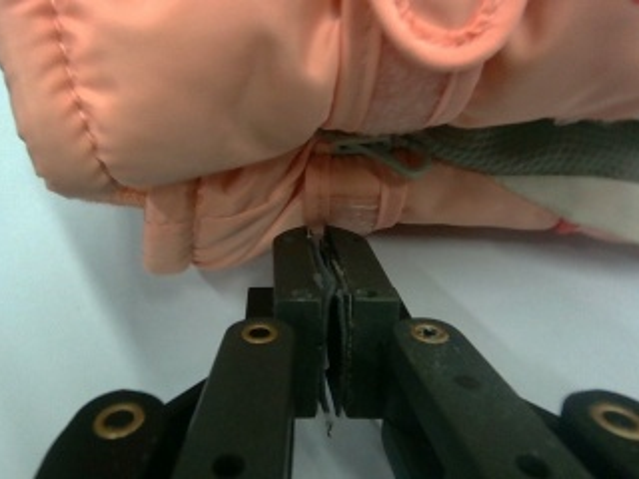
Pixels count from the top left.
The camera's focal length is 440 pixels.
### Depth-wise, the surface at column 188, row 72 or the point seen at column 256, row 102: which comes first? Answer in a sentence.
In this photo, of the surface at column 188, row 72 and the point seen at column 256, row 102, the one closer to the camera is the surface at column 188, row 72.

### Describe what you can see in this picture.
A dark two-fingered gripper is at the edge of a folded, peach-coloured padded fabric item with a grey-green mesh strip, lying on a pale surface.

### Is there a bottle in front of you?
No, there is no bottle in view.

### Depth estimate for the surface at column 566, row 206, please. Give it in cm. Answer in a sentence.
The distance from the camera to the surface at column 566, row 206 is 10cm.

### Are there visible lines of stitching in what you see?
Yes, stitched seams are visible on the fabric.

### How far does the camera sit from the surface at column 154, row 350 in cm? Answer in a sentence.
The range from the camera to the surface at column 154, row 350 is 12cm.

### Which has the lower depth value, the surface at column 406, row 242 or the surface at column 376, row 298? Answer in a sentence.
Of the surface at column 406, row 242 and the surface at column 376, row 298, the one in front from the camera's view is the surface at column 376, row 298.

